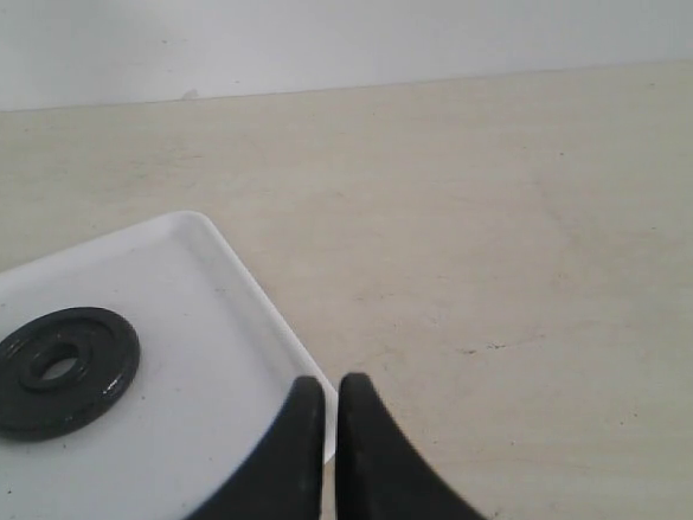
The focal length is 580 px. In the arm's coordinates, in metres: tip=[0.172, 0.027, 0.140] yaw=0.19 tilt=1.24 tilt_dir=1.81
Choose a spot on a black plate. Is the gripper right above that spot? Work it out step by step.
Black plate: at (56, 373)
Spot straight below the gripper: below the image
Gap right in the image ~ -0.185 m
Gap up in the image ~ 0.157 m
Image right, in the arm's axes = (cos(yaw), sin(yaw)) = (cos(0.19), sin(0.19)) = (0.982, 0.189)
Image up, in the arm's axes = (-sin(yaw), cos(yaw)) = (-0.189, 0.982)
Move = gap right * image right + gap up * image up = -0.185 * (0.982, 0.189) + 0.157 * (-0.189, 0.982) = (-0.211, 0.119) m
Goal = tip + move = (0.172, 0.027) + (-0.211, 0.119) = (-0.039, 0.146) m
Distance to move = sqrt((-0.211)**2 + 0.119**2) = 0.242 m
Lined up (within 0.02 m)? 0.242 >= 0.02, so no
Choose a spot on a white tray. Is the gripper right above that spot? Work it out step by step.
White tray: at (193, 355)
Spot straight below the gripper: below the image
Gap right in the image ~ -0.104 m
Gap up in the image ~ 0.166 m
Image right, in the arm's axes = (cos(yaw), sin(yaw)) = (cos(0.19), sin(0.19)) = (0.982, 0.189)
Image up, in the arm's axes = (-sin(yaw), cos(yaw)) = (-0.189, 0.982)
Move = gap right * image right + gap up * image up = -0.104 * (0.982, 0.189) + 0.166 * (-0.189, 0.982) = (-0.134, 0.143) m
Goal = tip + move = (0.172, 0.027) + (-0.134, 0.143) = (0.038, 0.170) m
Distance to move = sqrt((-0.134)**2 + 0.143**2) = 0.196 m
Lined up (within 0.02 m)? 0.196 >= 0.02, so no
